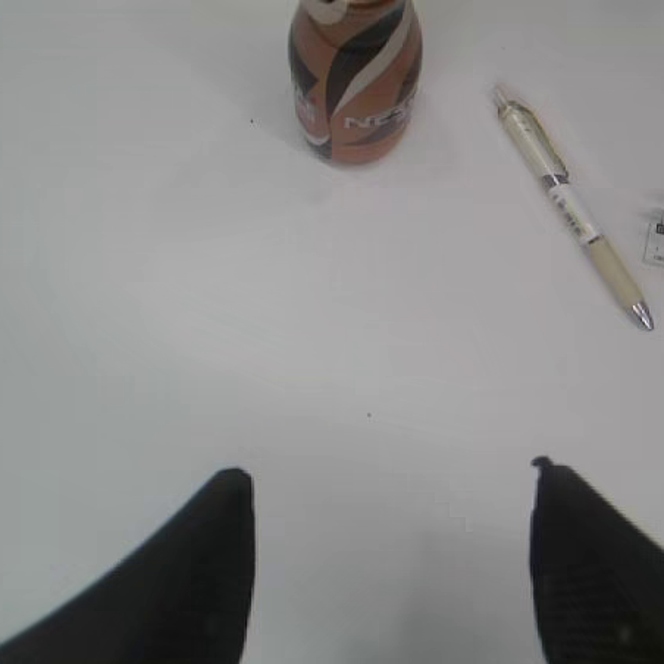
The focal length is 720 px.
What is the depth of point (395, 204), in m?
0.375
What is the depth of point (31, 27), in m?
0.371
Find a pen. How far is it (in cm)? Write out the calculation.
Pixel: (517, 116)
Opposite edges: (497, 86), (652, 328)
Size in the image = sqrt((652 - 497)^2 + (328 - 86)^2) = 287 px
Physical size ≈ 15.0 cm
Depth = focal length * physical size / size in the image = 720 * 15.0 / 287 = 37.6 cm
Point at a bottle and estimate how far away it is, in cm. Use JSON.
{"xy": [354, 47], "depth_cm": 26.8}
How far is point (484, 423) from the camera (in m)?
0.366
